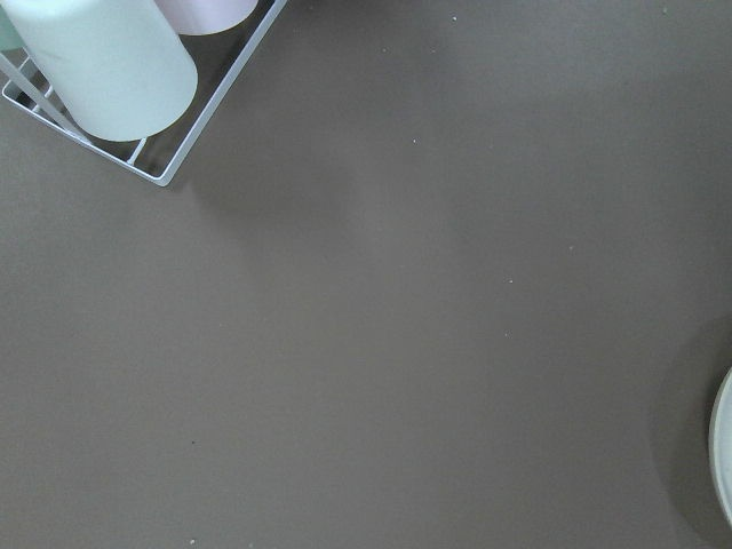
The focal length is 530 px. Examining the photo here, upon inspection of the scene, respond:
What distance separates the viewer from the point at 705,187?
0.422 metres

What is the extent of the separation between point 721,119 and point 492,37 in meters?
0.199

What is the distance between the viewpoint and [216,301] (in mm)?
384

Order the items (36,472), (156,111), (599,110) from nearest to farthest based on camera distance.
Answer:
(156,111), (36,472), (599,110)

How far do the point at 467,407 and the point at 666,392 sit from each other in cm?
14.9

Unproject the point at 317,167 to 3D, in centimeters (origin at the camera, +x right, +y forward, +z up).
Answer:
(-3.8, 40.7, 8.4)

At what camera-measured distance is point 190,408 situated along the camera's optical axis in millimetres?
370

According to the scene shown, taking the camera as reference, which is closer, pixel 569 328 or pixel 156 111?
pixel 156 111

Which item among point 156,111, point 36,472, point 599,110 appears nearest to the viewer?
point 156,111

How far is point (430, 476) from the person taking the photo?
1.218 feet

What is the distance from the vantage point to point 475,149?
417 mm

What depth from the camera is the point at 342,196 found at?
0.404m

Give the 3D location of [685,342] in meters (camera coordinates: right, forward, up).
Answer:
(0.240, 0.399, -0.049)

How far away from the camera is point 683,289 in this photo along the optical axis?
1.331 ft

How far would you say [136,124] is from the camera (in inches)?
11.91

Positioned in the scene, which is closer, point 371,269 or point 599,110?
point 371,269

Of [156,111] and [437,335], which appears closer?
[156,111]

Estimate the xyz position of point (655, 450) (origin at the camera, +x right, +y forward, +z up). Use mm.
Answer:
(209, 384, -125)

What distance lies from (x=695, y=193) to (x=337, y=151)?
0.285 m

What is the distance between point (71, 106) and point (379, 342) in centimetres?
24.2

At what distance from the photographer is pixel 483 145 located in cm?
41.8

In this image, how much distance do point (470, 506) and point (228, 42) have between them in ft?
1.284

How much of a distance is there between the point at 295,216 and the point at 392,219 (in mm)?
73
